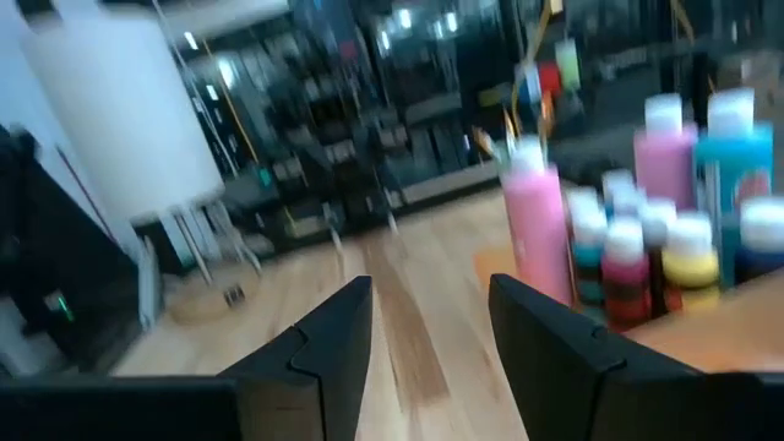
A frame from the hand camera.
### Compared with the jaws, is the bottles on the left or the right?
right

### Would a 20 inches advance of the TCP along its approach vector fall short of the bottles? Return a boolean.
false

